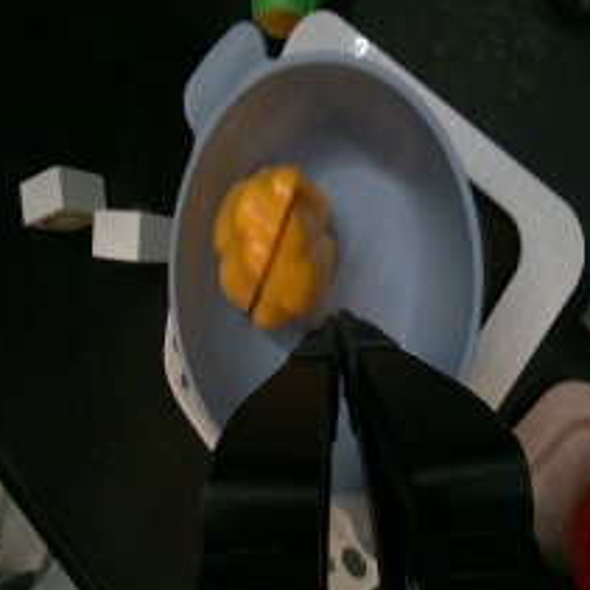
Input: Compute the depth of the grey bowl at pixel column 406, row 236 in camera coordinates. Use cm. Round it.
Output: It's 18 centimeters away.
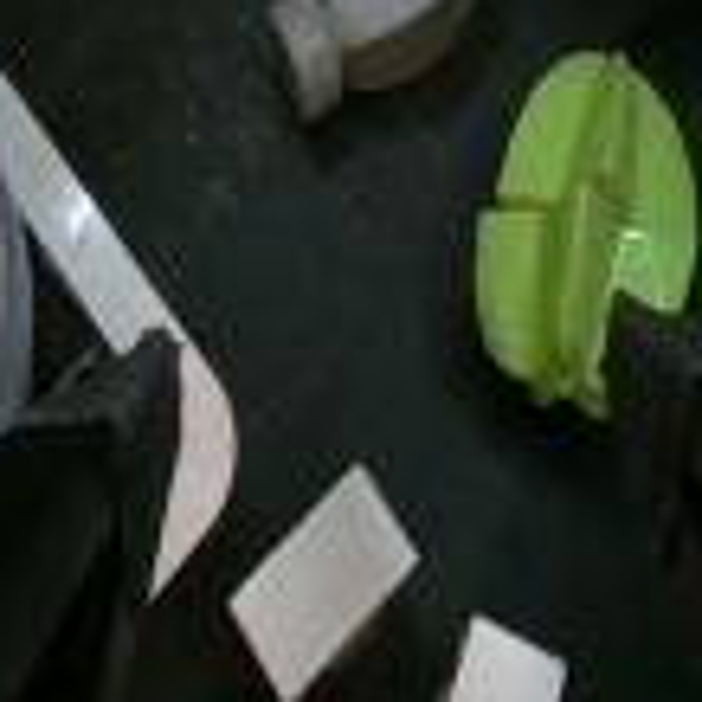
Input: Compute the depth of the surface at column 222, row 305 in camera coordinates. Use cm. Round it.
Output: It's 27 centimeters away.
